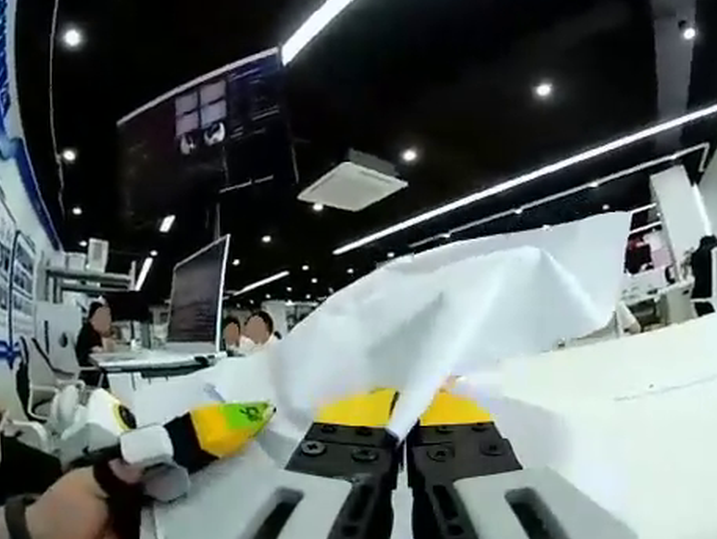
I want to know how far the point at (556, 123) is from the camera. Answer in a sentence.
The depth is 2.92 m.

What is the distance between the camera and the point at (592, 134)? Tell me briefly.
Looks like 3.04 m.

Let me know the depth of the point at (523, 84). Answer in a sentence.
The point at (523, 84) sits about 2.43 m away.

